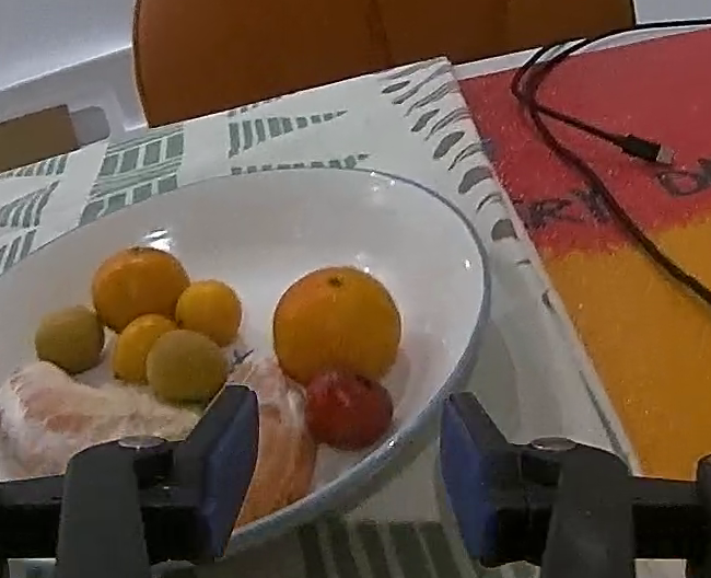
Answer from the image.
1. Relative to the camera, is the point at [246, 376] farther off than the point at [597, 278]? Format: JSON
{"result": false}
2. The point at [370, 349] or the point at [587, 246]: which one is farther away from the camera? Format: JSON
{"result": "point at [587, 246]"}
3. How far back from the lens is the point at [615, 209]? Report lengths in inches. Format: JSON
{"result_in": 12.9}
